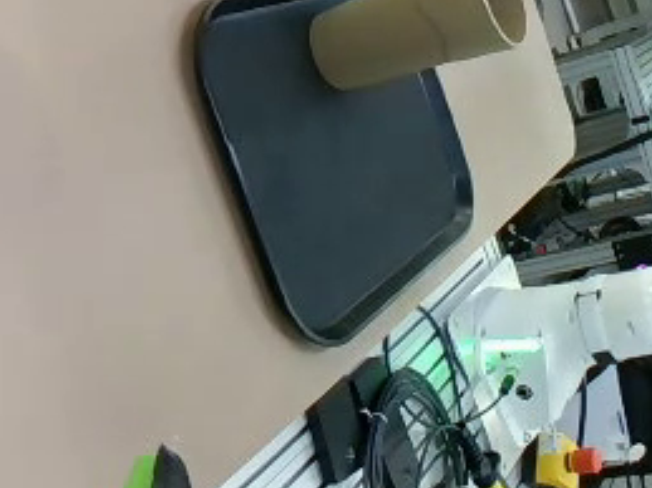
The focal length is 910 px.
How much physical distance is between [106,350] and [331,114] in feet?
1.009

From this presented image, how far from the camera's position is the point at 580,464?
1.252 m

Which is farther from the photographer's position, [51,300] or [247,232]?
[247,232]

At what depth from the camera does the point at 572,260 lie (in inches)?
106.14

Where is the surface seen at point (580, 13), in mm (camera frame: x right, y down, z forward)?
(845, -764, 2886)

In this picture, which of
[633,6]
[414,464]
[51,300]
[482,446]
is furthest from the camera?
[633,6]

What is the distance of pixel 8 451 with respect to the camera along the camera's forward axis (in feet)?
1.422

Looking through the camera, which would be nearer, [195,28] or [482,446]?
[195,28]

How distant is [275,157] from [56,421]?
0.269 metres

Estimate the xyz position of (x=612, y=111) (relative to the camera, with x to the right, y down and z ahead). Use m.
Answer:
(0.876, -0.399, 2.671)

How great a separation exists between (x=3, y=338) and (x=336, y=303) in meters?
0.294

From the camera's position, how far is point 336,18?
69.6 cm

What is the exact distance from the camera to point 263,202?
0.632 metres

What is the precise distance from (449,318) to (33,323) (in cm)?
74.3

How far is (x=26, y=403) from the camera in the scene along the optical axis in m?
0.447

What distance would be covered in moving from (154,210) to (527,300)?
2.354 feet

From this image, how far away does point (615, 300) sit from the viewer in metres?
1.083

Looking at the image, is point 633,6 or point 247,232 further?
point 633,6

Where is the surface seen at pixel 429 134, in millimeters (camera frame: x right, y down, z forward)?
(97, -103, 855)

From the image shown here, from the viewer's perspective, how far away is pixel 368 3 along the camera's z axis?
67.8 cm

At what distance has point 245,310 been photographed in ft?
1.967

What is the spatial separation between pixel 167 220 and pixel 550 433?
854mm

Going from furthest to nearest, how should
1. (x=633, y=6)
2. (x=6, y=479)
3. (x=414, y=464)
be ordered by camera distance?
(x=633, y=6) > (x=414, y=464) > (x=6, y=479)
